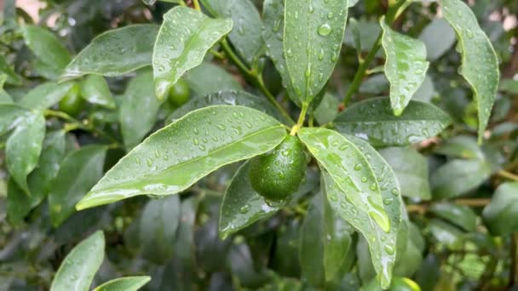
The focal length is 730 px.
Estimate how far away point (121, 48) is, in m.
0.30
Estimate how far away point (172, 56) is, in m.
0.25
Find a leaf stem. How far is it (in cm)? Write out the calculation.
Position in the image: (300, 119)
Endpoints: (293, 134), (307, 103)
Apparent size = √((307 - 293)² + (134 - 103)²) = 34 px
True size ≈ 1.3 cm
Distance = focal length · true size / apparent size = 730 · 1.3 / 34 = 27.9 cm
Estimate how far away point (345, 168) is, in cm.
23.6
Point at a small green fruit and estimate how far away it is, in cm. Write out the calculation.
Position in the image: (279, 170)
Endpoints: (259, 193), (302, 144)
Apparent size = √((302 - 259)² + (193 - 144)²) = 65 px
True size ≈ 2.3 cm
Distance = focal length · true size / apparent size = 730 · 2.3 / 65 = 25.8 cm
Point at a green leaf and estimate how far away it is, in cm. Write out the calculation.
Position in the image: (187, 153)
Endpoints: (77, 206), (273, 119)
Apparent size = √((273 - 77)² + (206 - 119)²) = 214 px
True size ≈ 7.0 cm
Distance = focal length · true size / apparent size = 730 · 7.0 / 214 = 23.9 cm
